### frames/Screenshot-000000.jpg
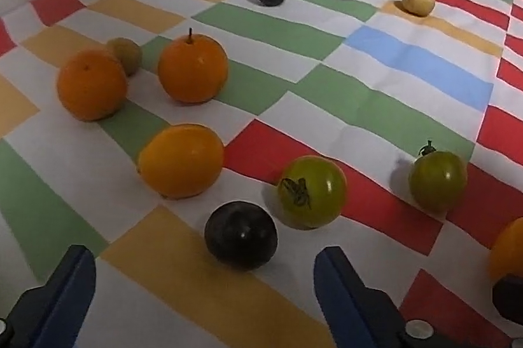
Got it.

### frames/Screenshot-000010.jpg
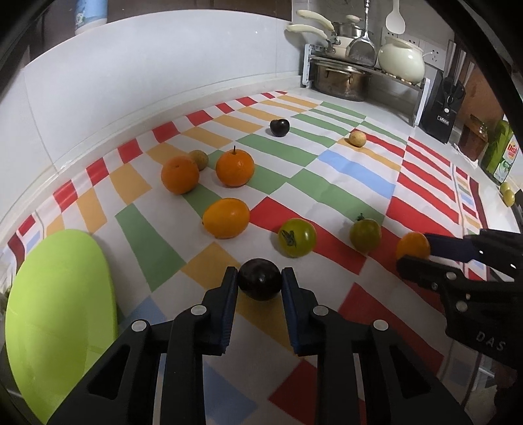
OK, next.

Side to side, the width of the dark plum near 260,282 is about 2.8 cm.
